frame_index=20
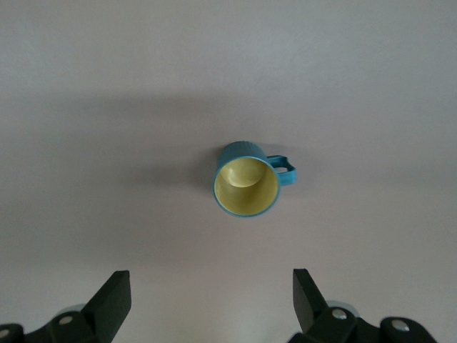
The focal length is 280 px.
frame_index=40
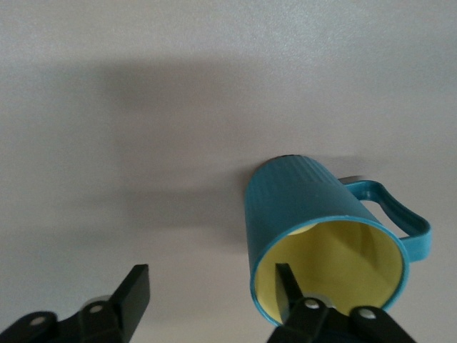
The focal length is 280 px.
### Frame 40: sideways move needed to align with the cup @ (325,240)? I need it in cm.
right 8.2 cm

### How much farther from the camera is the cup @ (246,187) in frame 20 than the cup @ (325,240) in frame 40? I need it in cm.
22.8 cm

